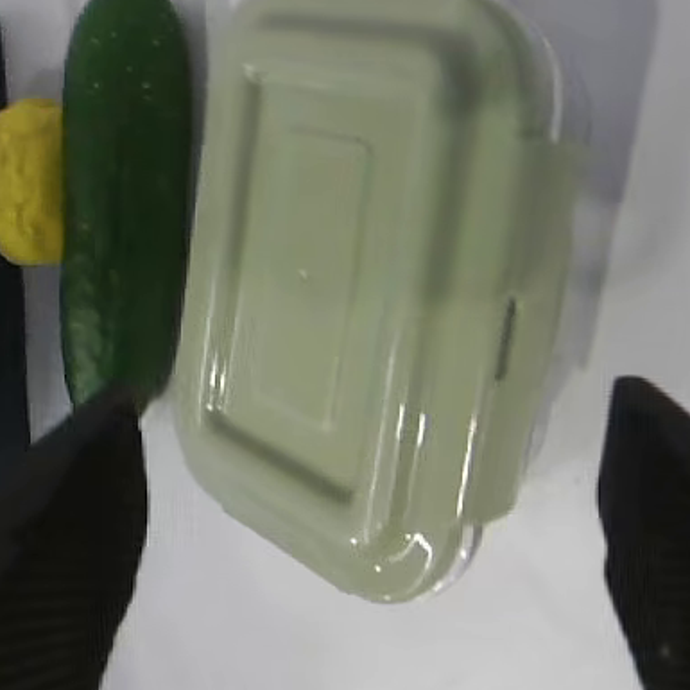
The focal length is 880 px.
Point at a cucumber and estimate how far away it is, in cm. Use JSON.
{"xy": [126, 69], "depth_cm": 30.6}
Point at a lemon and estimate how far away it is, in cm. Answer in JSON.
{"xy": [18, 185], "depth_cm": 34.9}
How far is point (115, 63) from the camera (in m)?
0.30
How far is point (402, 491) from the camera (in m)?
0.20
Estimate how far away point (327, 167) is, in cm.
20.6
